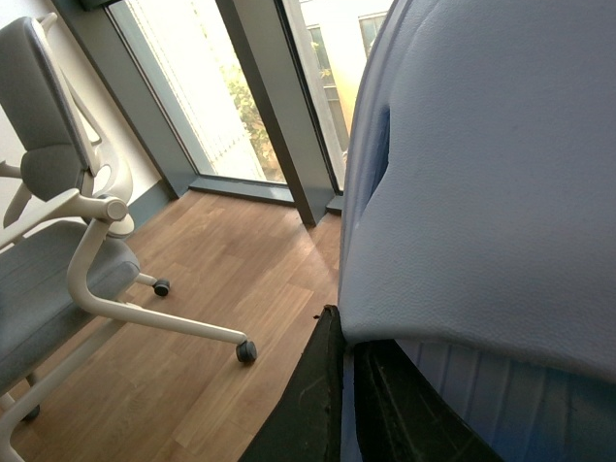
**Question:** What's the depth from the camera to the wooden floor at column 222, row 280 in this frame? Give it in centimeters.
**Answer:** roughly 126.6 centimeters

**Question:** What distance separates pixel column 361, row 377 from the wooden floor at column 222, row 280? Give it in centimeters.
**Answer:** roughly 123.2 centimeters

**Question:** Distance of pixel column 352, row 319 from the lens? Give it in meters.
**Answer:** roughly 0.078 meters

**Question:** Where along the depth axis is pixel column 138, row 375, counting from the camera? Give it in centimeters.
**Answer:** roughly 105.1 centimeters

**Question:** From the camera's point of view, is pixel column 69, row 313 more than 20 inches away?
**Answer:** yes

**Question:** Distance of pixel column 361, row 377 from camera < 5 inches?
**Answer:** yes

